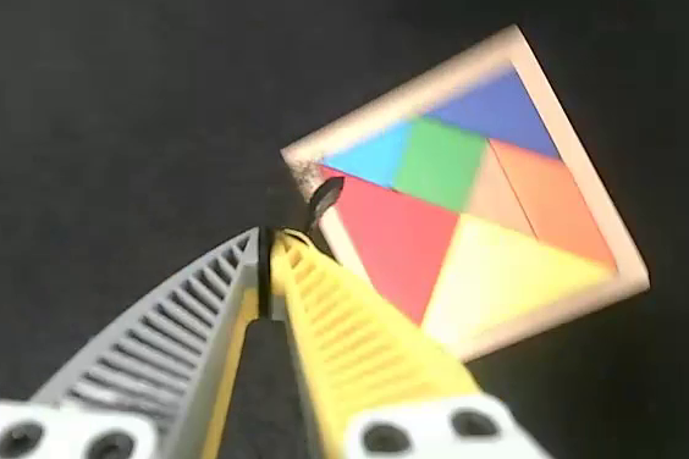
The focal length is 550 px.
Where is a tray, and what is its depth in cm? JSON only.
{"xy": [402, 100], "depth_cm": 25.8}
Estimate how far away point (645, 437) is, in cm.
24.9
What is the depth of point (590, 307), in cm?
24.9
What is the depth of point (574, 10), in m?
0.25
